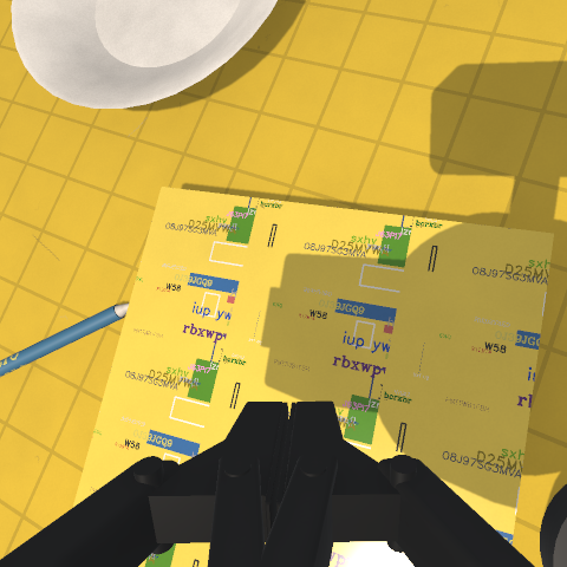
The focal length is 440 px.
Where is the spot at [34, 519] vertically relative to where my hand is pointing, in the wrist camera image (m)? down by 0.100 m
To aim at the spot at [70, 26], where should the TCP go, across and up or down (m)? left by 0.129 m, up by 0.112 m
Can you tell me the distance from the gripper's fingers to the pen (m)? 0.163 m
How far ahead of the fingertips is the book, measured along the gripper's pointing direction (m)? 0.065 m
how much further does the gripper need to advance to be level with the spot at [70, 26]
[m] 0.183 m
